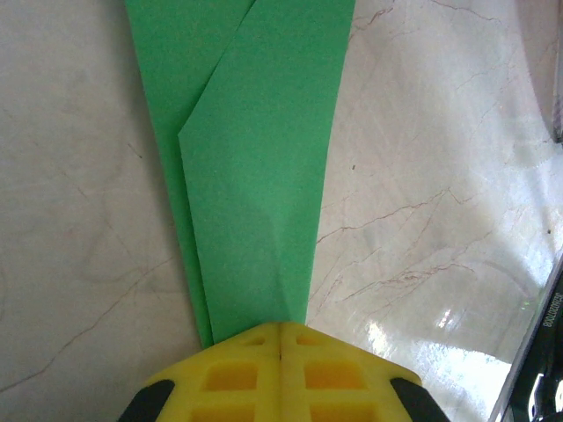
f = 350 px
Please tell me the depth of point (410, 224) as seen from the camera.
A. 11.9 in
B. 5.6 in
B
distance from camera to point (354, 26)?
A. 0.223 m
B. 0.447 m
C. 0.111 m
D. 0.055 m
C
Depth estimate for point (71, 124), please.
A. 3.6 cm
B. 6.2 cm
B
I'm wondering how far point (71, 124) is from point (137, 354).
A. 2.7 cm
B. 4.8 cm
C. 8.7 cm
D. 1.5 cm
B
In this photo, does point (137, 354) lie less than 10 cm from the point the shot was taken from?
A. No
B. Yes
B
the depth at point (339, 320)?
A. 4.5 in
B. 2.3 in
A
